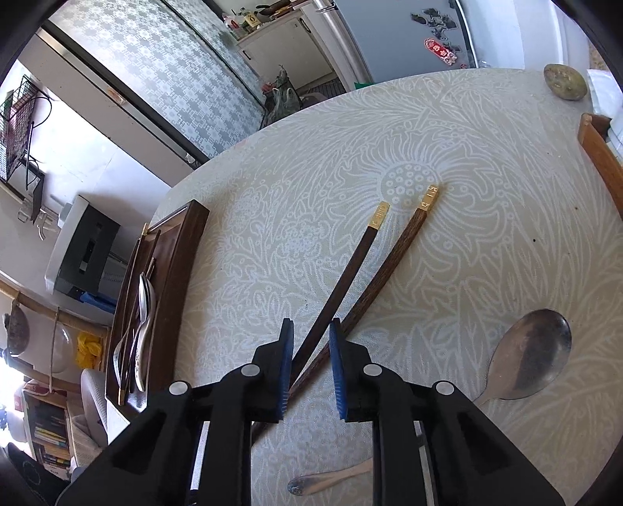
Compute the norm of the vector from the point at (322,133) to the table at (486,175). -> Roughly 177 millimetres.
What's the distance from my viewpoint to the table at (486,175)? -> Roughly 128 millimetres.
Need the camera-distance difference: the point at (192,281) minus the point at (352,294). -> Roughly 93 millimetres.
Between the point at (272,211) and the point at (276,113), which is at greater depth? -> The point at (276,113).
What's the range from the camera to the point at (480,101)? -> Roughly 152 millimetres.
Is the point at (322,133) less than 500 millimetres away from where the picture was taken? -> Yes.
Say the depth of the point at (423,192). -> Roughly 149 millimetres.
